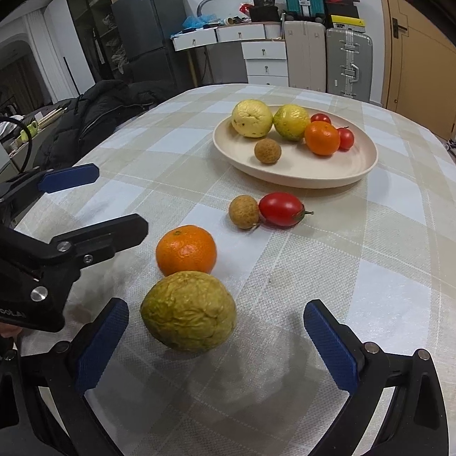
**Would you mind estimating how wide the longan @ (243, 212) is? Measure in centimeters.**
2.4 cm

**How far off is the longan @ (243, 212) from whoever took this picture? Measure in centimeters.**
16.2 cm

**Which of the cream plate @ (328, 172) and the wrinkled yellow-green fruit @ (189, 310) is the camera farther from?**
the cream plate

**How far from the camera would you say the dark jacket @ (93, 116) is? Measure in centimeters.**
58.7 cm

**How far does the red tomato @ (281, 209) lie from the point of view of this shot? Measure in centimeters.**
15.8 cm

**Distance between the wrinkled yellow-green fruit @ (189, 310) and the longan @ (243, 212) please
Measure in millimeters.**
93 mm

